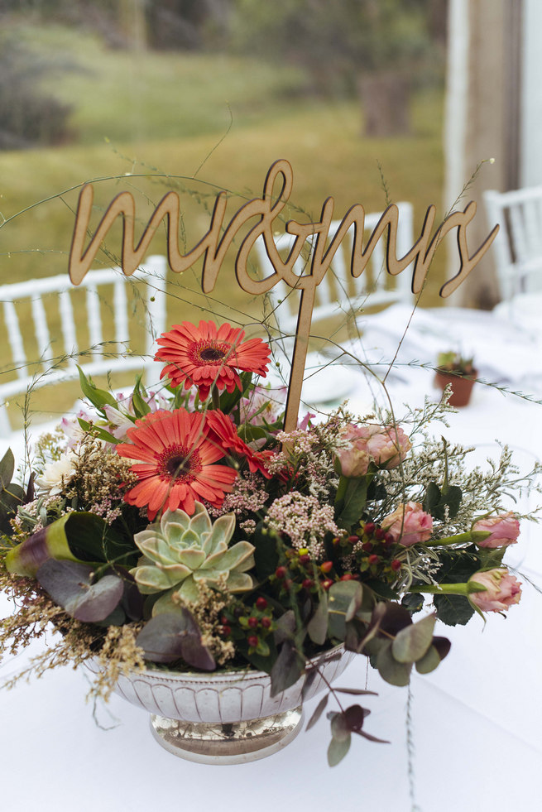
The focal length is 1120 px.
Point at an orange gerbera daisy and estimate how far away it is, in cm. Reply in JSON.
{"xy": [175, 463], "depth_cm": 92.7}
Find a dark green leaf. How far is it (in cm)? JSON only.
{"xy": [80, 589], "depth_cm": 87.2}
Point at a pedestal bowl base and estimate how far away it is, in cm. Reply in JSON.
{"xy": [227, 737], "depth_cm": 96.8}
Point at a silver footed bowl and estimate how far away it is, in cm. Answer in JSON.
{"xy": [226, 708], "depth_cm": 88.6}
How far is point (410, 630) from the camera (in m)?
0.820
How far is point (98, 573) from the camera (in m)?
0.883
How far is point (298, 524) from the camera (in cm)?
87.3
